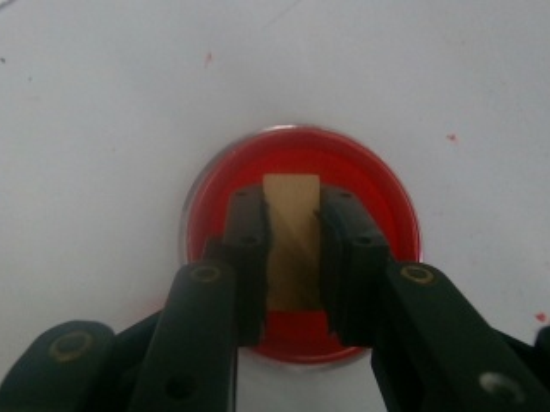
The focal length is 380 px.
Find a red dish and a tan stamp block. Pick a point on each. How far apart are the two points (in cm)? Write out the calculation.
Red dish: pixel (384, 196), depth ≈ 12.6 cm
Tan stamp block: pixel (291, 234), depth ≈ 9.5 cm
Difference in the image plane ≈ 3.6 cm
Depth difference = 12.6 − 9.5 = 3.1 cm
Straight-line distance = √(difference in the image plane² + depth difference²) = √(3.6² + 3.1²) = 4.8 cm
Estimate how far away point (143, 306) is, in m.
0.123
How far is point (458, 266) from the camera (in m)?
0.139
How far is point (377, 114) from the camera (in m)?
0.148
